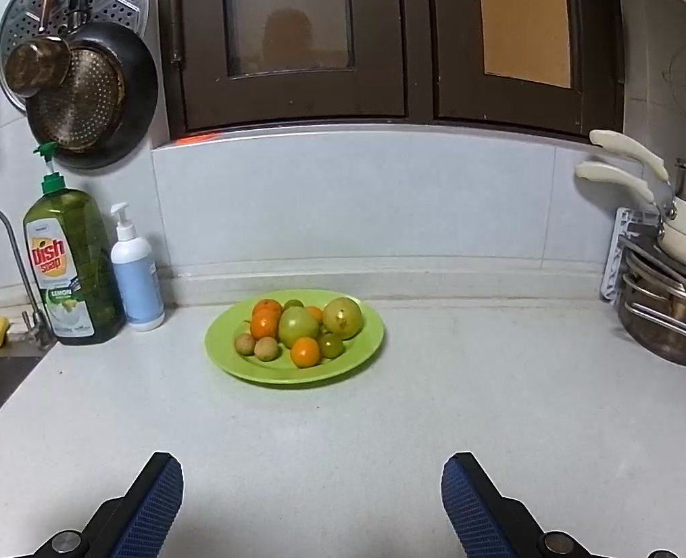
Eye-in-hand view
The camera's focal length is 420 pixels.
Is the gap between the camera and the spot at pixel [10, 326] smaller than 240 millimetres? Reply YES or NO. NO
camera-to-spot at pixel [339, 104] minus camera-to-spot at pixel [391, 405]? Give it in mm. 185 millimetres
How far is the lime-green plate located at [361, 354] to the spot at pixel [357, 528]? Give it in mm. 214 millimetres
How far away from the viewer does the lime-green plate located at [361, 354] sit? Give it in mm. 462 millimetres
